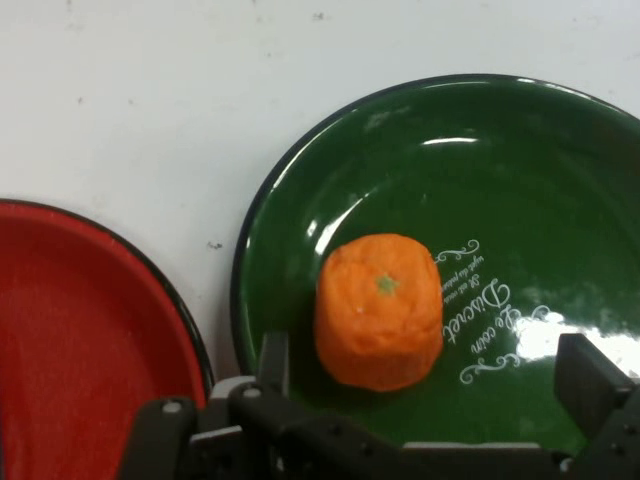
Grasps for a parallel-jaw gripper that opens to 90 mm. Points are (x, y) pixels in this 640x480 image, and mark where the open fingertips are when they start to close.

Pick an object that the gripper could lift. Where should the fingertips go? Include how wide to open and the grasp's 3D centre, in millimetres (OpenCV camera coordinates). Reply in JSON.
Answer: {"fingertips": [[296, 310], [466, 331]], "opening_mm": 74, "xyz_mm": [26, 36, 264]}

